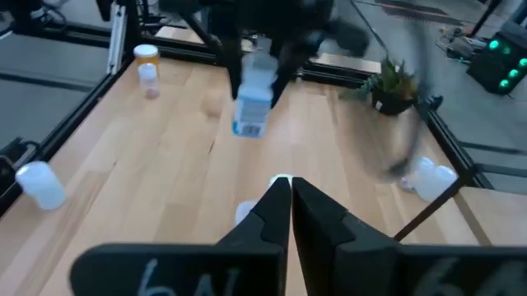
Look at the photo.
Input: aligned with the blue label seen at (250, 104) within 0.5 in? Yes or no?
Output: No
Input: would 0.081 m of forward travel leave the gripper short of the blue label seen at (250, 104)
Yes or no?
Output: Yes
